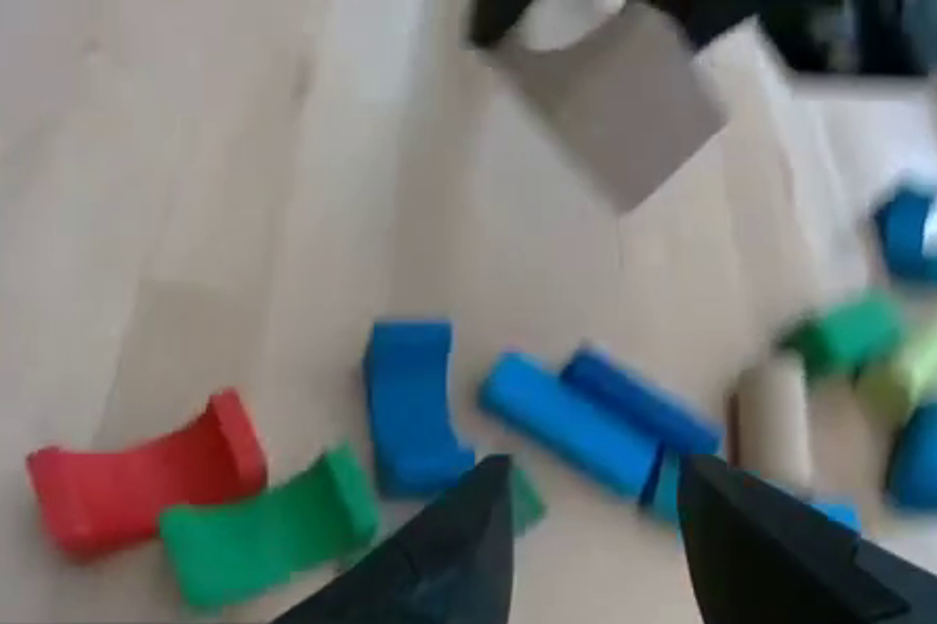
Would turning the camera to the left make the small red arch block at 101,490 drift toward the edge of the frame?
no

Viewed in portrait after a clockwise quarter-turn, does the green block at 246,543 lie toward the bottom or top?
top

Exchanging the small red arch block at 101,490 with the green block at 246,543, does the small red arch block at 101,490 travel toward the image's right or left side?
right

